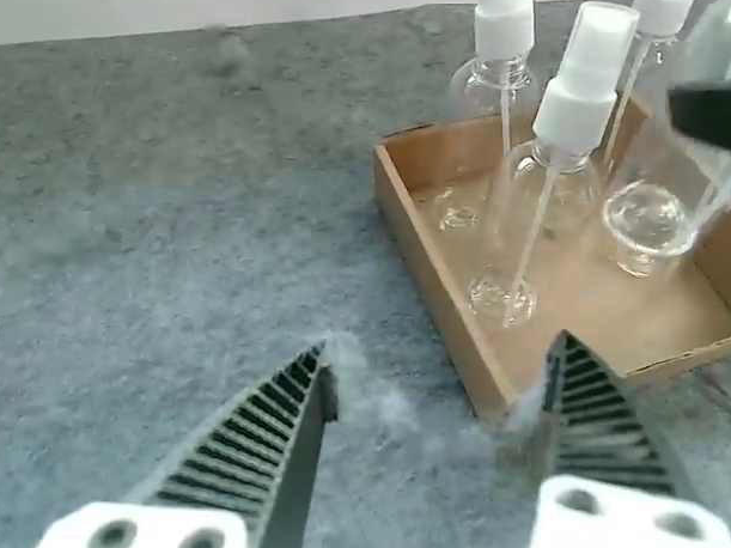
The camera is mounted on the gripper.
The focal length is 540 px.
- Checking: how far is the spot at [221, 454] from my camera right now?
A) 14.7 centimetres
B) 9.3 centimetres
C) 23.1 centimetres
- B
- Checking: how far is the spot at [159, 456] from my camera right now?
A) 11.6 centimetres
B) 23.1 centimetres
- B
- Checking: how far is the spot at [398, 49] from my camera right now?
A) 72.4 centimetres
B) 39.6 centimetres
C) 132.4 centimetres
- B
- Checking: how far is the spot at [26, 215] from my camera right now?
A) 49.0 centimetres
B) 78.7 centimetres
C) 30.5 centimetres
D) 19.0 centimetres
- C
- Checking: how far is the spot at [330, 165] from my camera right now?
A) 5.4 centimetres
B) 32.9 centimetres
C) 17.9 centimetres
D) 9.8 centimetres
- B
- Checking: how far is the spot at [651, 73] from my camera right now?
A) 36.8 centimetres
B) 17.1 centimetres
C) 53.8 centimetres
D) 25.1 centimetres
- D
